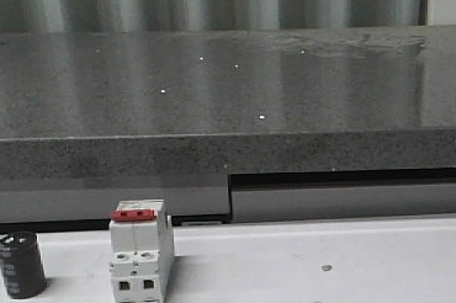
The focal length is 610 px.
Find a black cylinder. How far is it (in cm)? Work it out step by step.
Position in the image: (20, 264)
Endpoints: (13, 233), (29, 297)
Apparent size = √((29 - 13)² + (297 - 233)²) = 66 px
Physical size ≈ 5.2 cm
Distance = focal length × physical size / apparent size = 610 × 5.2 / 66 = 48.1 cm
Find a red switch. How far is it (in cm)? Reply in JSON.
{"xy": [142, 255], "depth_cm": 45.6}
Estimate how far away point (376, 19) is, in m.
1.088
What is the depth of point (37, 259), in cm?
48.2
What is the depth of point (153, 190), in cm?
58.5
